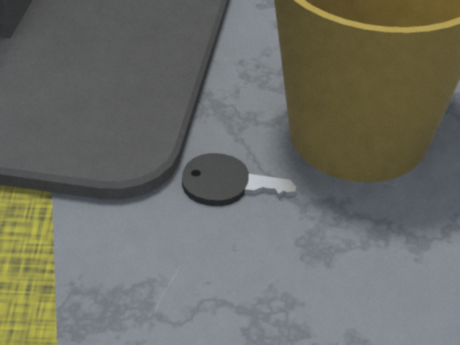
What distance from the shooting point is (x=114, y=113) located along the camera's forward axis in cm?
38.6

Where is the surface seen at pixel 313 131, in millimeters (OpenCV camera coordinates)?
(33, -16, 362)

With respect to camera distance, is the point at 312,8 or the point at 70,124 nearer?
the point at 312,8

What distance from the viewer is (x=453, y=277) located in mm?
339

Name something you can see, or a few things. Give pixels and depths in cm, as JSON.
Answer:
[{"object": "key", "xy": [227, 180], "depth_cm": 36.8}]

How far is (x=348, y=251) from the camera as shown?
347 mm

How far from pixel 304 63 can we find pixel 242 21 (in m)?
0.12

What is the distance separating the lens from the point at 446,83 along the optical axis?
33.9cm

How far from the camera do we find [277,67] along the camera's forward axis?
1.398 feet

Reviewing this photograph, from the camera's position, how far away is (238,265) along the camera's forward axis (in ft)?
1.12

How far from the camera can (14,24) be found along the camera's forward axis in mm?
424

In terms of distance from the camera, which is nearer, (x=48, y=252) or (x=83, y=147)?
(x=48, y=252)

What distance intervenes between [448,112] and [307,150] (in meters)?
0.07

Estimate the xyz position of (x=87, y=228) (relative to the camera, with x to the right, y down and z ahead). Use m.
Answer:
(-0.054, 0.021, 0.353)

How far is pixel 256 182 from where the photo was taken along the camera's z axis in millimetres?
368

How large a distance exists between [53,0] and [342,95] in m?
0.17

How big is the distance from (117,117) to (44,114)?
1.20 inches
